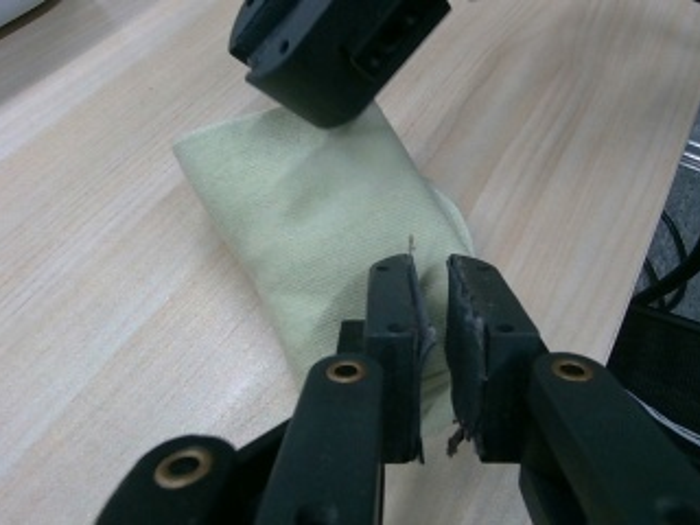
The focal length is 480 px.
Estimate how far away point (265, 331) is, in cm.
12.8
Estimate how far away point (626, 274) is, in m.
0.14
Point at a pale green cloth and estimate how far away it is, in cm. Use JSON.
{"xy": [318, 197], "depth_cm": 10.4}
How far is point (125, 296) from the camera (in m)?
0.13
